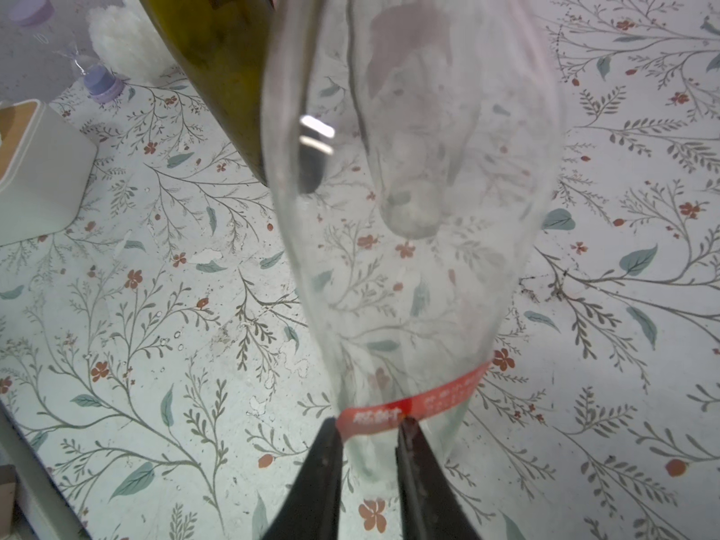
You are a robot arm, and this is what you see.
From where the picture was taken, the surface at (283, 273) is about 27 centimeters away.
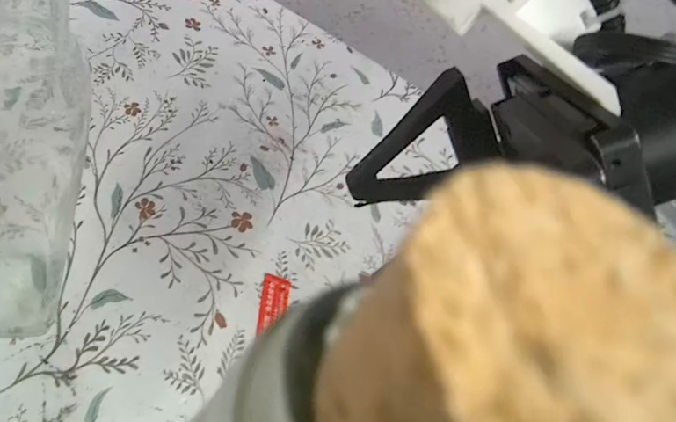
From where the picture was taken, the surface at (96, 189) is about 40 centimeters away.
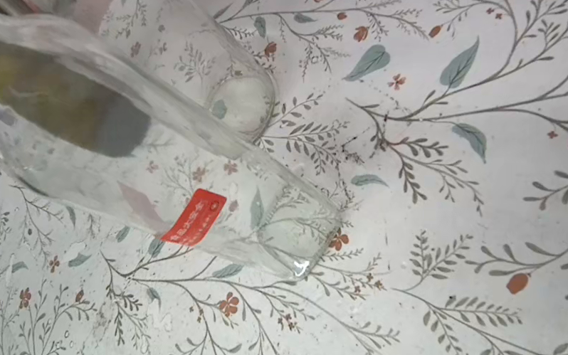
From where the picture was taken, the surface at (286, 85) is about 37 centimeters away.
